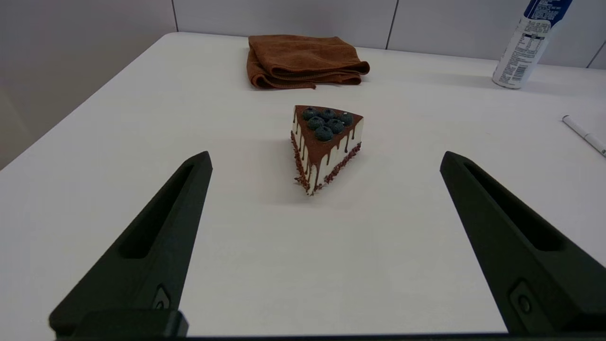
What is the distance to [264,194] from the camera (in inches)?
10.64

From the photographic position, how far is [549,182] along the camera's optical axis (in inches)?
12.34

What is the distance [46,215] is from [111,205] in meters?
0.04

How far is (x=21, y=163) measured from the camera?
27.6 cm

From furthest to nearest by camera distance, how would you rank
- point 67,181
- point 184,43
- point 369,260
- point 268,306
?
point 184,43 > point 67,181 > point 369,260 > point 268,306

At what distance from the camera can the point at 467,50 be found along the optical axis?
23.30 inches

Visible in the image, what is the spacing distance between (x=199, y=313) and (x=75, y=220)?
5.17 inches

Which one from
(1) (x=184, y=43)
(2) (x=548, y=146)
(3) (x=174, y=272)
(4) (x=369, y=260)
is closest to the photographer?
(3) (x=174, y=272)

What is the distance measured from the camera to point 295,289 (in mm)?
205

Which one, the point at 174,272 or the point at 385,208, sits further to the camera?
the point at 385,208

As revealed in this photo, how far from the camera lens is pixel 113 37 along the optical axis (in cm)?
59.2

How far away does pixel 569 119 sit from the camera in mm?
411

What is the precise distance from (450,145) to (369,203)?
150mm

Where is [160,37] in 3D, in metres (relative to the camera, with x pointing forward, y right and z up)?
(0.591, -0.287, 0.267)

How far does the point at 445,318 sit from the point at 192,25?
0.62 m

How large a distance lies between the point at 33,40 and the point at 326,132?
694mm

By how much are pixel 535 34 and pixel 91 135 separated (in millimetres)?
592

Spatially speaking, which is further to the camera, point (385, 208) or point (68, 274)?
point (385, 208)

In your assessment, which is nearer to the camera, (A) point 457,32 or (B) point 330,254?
(B) point 330,254

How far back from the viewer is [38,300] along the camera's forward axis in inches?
7.35

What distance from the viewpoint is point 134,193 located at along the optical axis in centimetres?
25.9

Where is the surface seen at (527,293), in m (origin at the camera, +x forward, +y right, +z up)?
(0.075, 0.055, -0.029)

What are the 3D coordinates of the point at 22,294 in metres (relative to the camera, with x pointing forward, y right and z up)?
(0.189, -0.178, -0.075)
